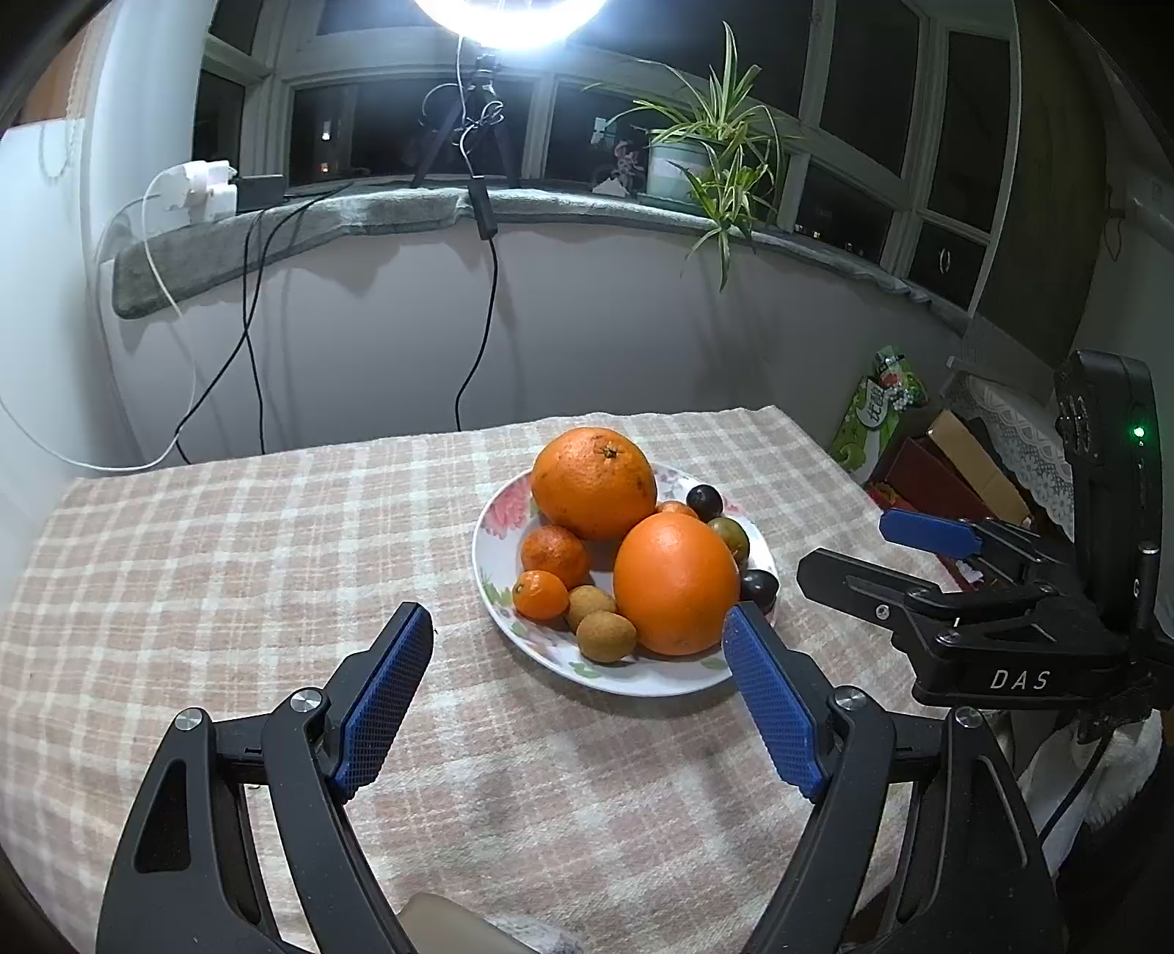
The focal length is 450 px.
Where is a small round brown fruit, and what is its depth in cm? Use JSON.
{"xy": [605, 637], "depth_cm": 19.5}
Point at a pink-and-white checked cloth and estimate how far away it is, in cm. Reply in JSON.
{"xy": [646, 826], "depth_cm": 15.7}
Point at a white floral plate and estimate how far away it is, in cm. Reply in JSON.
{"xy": [507, 518], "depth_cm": 26.6}
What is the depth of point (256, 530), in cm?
25.4
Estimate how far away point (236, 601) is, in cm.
21.0
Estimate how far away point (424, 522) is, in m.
0.290
